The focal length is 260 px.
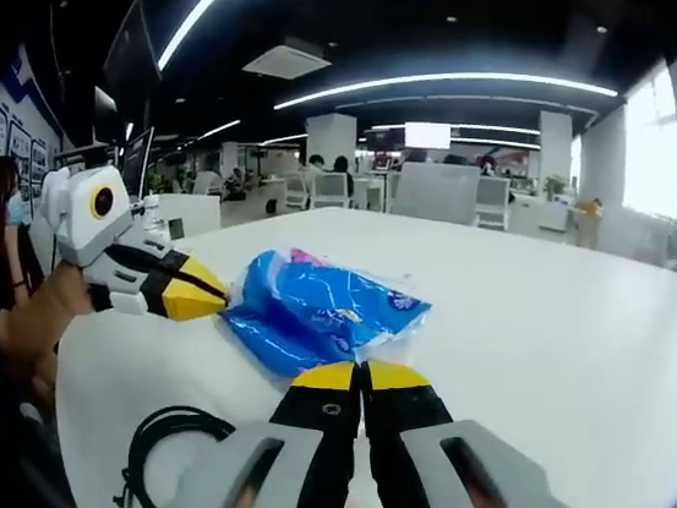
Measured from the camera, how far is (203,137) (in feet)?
16.313

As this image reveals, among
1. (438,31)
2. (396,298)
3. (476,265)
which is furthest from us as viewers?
(438,31)

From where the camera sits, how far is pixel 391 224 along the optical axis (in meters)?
0.902

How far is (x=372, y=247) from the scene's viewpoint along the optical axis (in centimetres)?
65.6

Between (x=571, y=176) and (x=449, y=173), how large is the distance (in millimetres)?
5062

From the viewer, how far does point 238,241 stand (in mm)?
722

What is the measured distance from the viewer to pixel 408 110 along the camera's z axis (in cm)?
481.4

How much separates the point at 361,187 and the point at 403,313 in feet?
12.638

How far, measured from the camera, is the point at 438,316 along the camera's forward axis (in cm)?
35.0

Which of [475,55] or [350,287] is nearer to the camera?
[350,287]

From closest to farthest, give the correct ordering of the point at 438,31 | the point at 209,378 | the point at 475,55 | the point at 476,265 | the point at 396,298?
the point at 396,298
the point at 209,378
the point at 476,265
the point at 438,31
the point at 475,55

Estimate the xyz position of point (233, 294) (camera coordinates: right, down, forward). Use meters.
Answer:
(-0.080, 0.031, 0.185)

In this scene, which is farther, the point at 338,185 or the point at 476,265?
the point at 338,185

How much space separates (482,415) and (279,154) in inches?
224.17

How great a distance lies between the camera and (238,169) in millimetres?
5101

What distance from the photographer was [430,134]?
3121mm

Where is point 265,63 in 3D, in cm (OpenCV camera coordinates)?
(-103.0, -250.6, 266.6)

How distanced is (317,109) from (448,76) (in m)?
2.903

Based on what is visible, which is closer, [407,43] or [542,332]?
[542,332]

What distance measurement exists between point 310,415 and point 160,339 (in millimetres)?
331

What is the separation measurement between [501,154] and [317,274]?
19.642ft

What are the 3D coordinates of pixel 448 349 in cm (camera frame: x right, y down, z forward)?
(13.1, 11.7, 27.9)

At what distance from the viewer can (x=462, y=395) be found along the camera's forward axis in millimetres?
208
